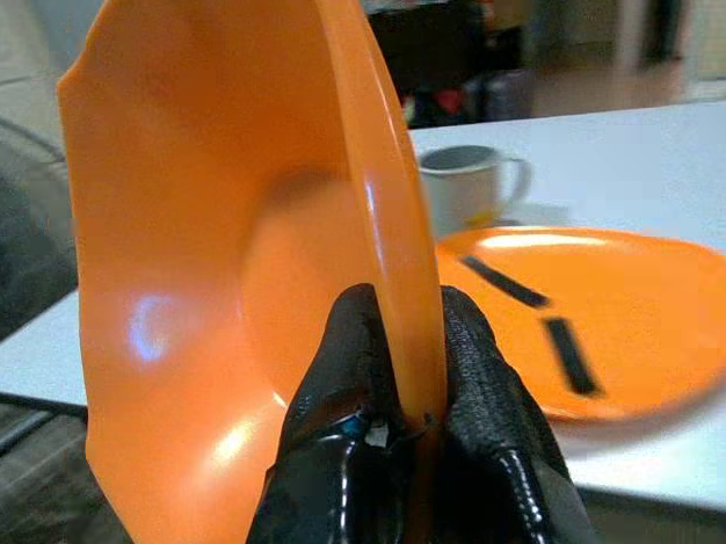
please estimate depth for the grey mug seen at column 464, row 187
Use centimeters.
43.3 cm

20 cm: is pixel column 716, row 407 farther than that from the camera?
yes

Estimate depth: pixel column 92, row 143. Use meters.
0.167 m

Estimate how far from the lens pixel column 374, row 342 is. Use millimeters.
66 mm

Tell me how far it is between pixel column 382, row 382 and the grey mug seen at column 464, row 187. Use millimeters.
393 mm

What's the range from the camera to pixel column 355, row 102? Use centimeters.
6.3 cm

